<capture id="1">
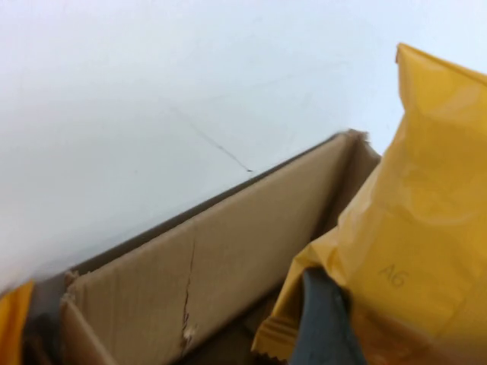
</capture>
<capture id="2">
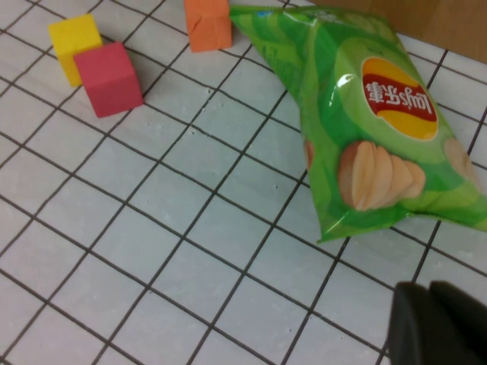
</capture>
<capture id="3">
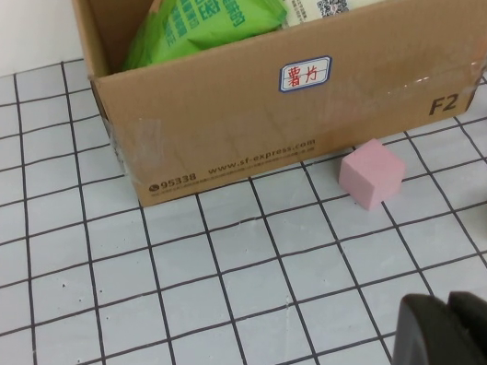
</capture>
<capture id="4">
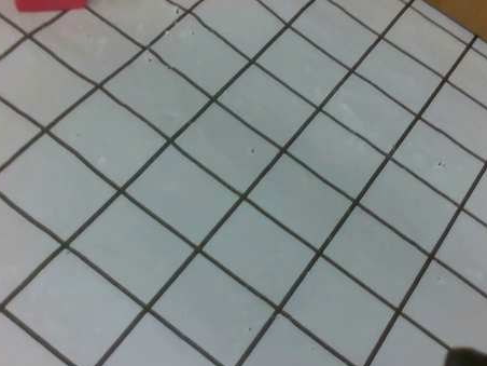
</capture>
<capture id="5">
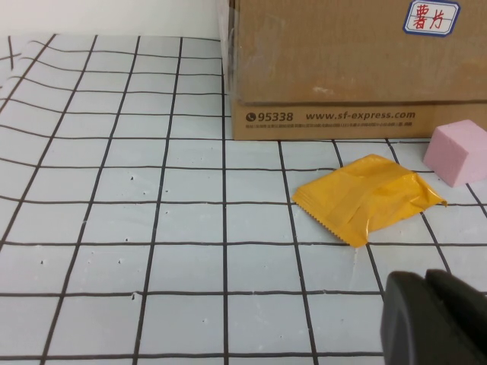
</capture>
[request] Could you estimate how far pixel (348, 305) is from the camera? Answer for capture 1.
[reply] Measured from the camera, pixel (348, 305) is 10.7 centimetres away.
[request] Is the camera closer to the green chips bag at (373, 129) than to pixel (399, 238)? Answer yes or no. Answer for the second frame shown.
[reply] Yes.
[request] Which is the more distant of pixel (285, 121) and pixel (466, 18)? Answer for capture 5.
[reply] Of pixel (285, 121) and pixel (466, 18), the one sitting further away is pixel (285, 121).
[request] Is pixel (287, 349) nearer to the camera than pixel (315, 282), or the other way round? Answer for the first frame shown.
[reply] In the depth comparison of pixel (315, 282) and pixel (287, 349), the closer one is pixel (315, 282).
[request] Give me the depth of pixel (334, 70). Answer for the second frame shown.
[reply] Measured from the camera, pixel (334, 70) is 27.5 centimetres away.
